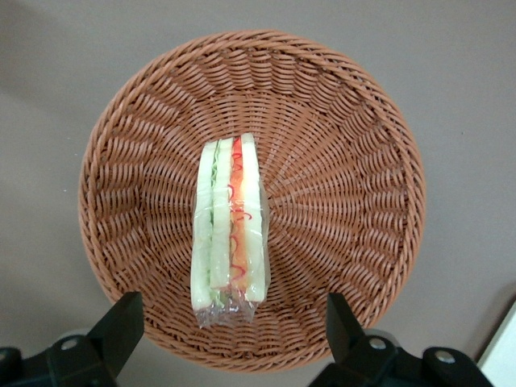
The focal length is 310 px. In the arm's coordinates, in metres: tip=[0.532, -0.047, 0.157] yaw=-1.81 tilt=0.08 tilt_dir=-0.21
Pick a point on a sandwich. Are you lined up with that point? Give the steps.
Sandwich: pixel (230, 230)
Where the gripper would land: (241, 274)
Offset right in the image ≈ -0.009 m
Offset up in the image ≈ 0.025 m
Image right, in the arm's axes = (cos(yaw), sin(yaw)) = (cos(-1.81), sin(-1.81)) = (-0.237, -0.972)
Image up, in the arm's axes = (-sin(yaw), cos(yaw)) = (0.972, -0.237)
Move = offset right × image right + offset up × image up = -0.009 × (-0.237, -0.972) + 0.025 × (0.972, -0.237) = (0.026, 0.003) m
New position = tip + move = (0.532, -0.047) + (0.026, 0.003) = (0.558, -0.044) m
Distance to move = √(0.026² + 0.003²) = 0.026 m
Lined up (within 0.02 m)? 0.026 ≥ 0.02, so no
